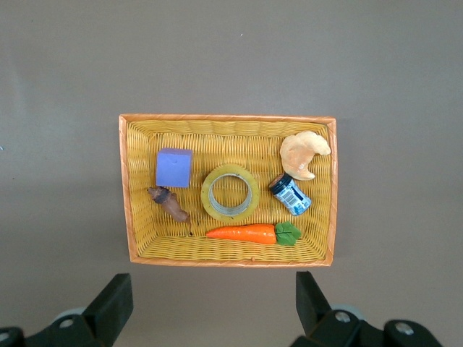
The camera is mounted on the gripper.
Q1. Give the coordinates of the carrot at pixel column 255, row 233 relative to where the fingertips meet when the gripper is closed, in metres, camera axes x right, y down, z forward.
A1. (0.055, 0.058, 0.401)

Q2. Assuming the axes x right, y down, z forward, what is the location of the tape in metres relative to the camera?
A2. (-0.008, 0.079, 0.548)

